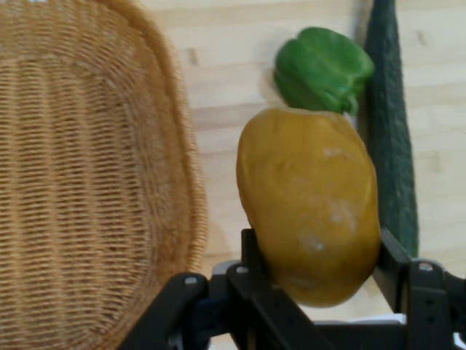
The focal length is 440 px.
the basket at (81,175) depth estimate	37.7 centimeters
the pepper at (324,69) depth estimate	37.5 centimeters
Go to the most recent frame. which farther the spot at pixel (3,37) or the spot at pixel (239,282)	The spot at pixel (3,37)
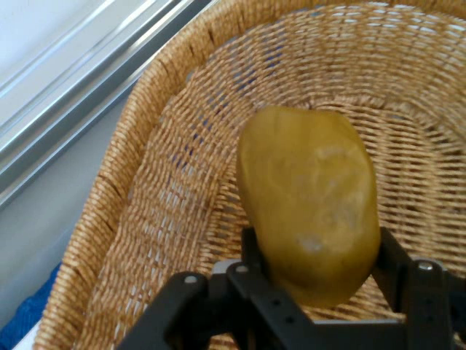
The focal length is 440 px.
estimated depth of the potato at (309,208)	15.0 centimeters
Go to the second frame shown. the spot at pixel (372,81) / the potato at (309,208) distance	17.5 centimeters
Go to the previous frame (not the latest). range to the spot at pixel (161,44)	35.4 centimeters
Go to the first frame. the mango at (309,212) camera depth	15.0 centimeters
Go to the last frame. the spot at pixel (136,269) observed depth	23.7 centimeters
